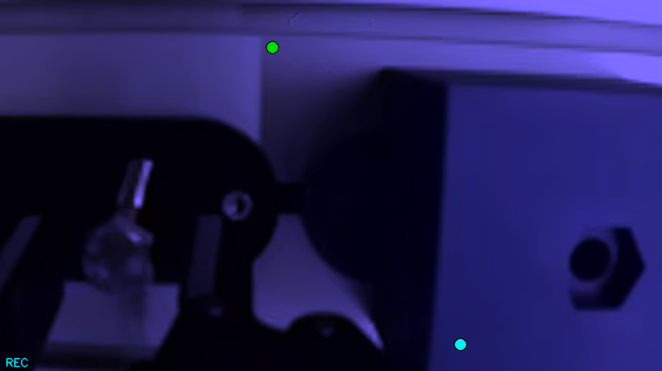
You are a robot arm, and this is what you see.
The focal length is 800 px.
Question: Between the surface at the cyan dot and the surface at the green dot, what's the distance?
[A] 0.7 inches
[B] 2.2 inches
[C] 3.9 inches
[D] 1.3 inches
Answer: C

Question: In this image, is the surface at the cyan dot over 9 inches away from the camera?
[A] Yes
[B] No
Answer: B

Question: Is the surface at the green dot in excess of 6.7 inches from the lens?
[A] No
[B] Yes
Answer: B

